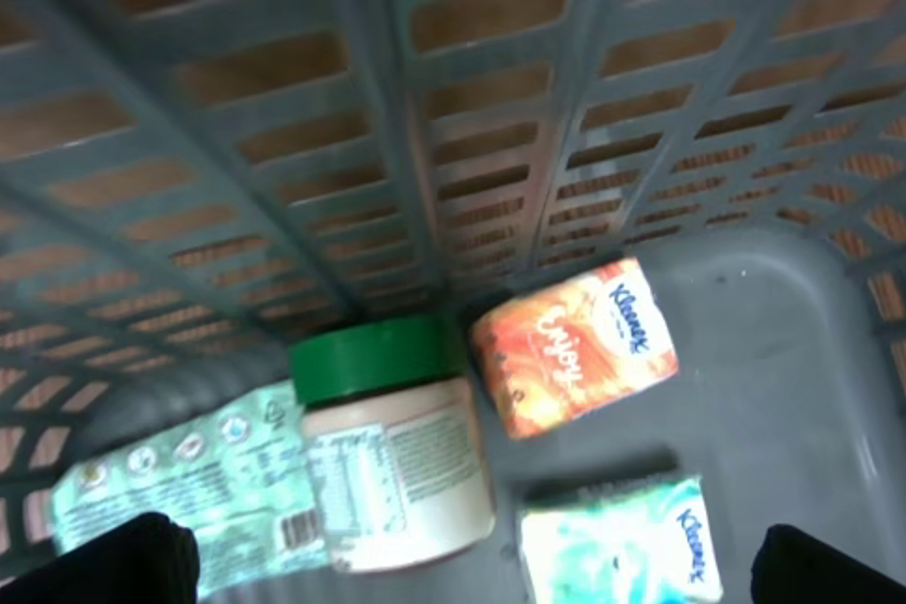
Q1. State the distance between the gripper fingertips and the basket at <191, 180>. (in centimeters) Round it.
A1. 9cm

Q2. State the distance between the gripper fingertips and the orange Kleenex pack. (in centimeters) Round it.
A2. 17cm

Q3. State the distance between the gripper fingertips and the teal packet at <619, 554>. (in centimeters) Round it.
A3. 17cm

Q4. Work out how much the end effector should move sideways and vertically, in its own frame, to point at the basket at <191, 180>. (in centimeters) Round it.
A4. left: 6cm and up: 5cm

